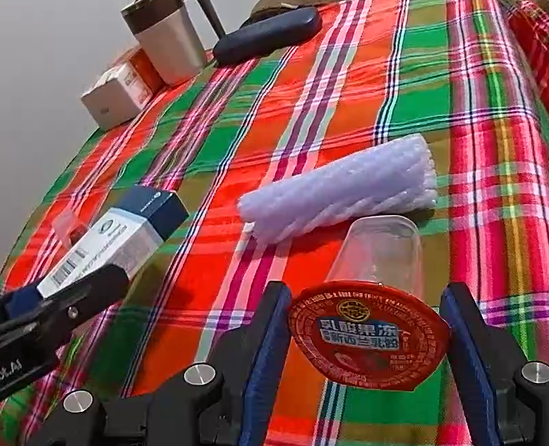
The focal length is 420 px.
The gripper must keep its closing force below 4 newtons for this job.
Q1. How far is the spot at column 410, row 132 away from the red lid at column 372, row 331?
A1. 19.3 cm.

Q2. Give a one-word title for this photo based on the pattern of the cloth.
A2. Plaid

Q3. how much deeper in the frame is the spot at column 517, row 276 than the red lid at column 372, row 331
A3. 5.9 cm.

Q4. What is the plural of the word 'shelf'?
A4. Shelves

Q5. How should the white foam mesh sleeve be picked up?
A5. Grip it gently around the middle, since it is soft and squashes easily.

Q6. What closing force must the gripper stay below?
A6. 4 newtons

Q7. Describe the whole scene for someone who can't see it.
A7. A black gripper reaches over a surface covered with a brightly checked cloth, with a clear cup with a printed red top between its fingers. A white foam mesh sleeve lies just beyond it, and a small blue and white box is on the left. More items, including a bottle with a dark cap and a dark elongated case, sit towards the back.

